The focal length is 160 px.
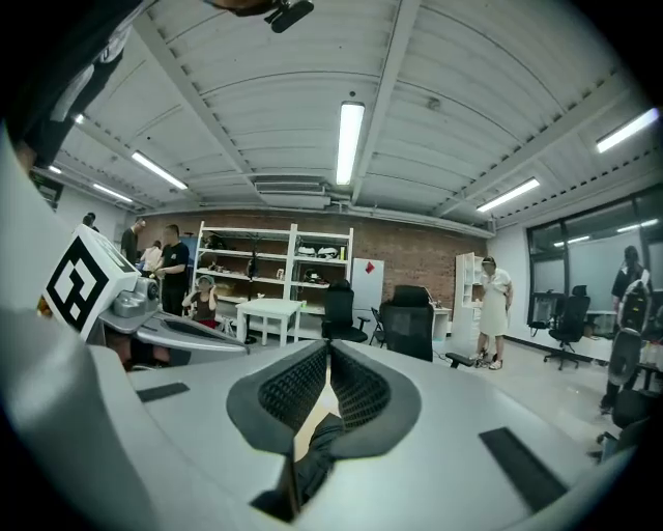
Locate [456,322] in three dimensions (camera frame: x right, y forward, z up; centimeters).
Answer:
(292.2, 292.2, -138.2)

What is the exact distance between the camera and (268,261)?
3.203m

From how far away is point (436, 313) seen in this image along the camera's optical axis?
8.450ft

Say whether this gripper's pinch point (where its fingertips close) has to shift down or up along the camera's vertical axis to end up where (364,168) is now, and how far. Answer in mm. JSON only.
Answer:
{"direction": "up", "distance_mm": 1416}

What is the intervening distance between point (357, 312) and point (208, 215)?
4279mm

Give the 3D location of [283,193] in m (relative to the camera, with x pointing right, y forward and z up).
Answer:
(-0.898, 2.772, 1.318)

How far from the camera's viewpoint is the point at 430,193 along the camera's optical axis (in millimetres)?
2611

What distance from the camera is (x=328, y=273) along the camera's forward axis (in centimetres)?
318.7

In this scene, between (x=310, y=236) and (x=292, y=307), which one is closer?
(x=292, y=307)

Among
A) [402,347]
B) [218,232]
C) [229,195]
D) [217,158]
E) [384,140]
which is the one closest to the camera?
[402,347]

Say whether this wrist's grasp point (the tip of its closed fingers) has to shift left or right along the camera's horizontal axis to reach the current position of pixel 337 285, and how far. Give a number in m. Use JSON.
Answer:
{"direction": "right", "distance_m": 0.113}

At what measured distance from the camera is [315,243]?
129.31 inches

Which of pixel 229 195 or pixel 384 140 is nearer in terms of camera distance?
pixel 384 140

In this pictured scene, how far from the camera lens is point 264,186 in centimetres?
268.2

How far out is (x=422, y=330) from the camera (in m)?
1.150

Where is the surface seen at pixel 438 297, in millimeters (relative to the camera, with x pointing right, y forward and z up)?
(2490, 3133, -796)

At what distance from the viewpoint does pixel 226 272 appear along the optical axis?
8.654 ft

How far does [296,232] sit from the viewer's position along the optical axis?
2671mm

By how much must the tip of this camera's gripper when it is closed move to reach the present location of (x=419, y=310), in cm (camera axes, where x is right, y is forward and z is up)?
(77.1, 110.6, -36.2)

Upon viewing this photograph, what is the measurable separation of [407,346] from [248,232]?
9.885 ft

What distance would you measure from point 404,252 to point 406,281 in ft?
2.088

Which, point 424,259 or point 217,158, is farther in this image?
point 424,259

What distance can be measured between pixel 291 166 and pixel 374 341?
3341mm

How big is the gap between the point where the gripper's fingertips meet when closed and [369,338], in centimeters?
274.6

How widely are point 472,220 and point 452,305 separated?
7.230ft

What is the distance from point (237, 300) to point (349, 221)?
2732 millimetres

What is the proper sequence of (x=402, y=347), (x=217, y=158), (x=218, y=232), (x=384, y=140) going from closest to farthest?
(x=402, y=347) → (x=384, y=140) → (x=217, y=158) → (x=218, y=232)
